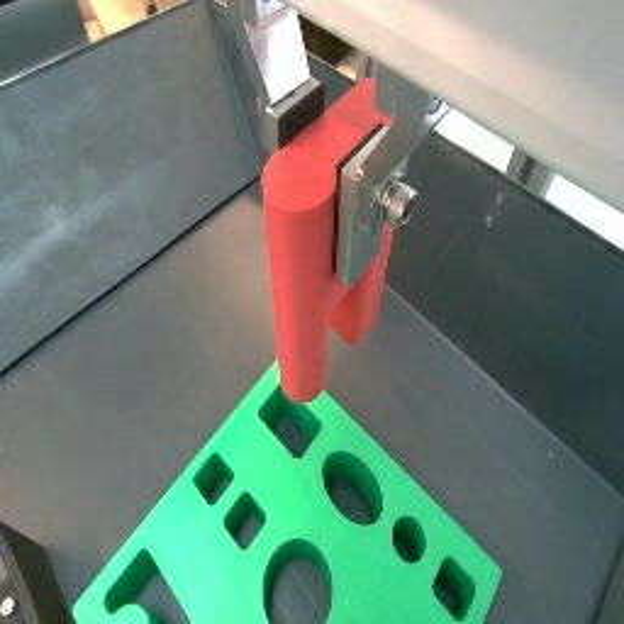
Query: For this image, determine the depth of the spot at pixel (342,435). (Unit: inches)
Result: 13.4
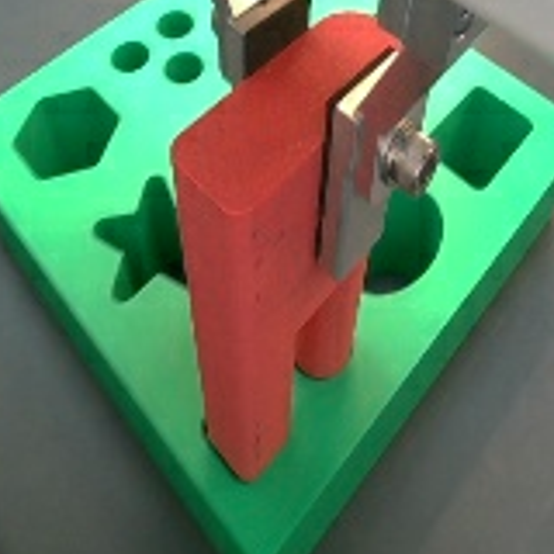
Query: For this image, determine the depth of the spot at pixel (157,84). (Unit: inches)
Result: 11.4
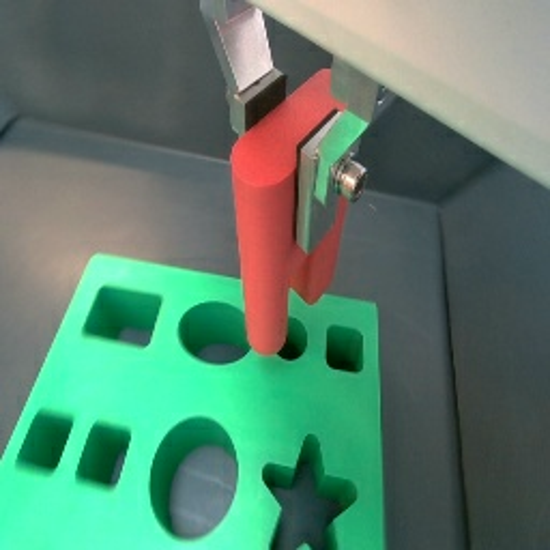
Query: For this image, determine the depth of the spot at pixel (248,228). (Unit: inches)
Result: 5.0
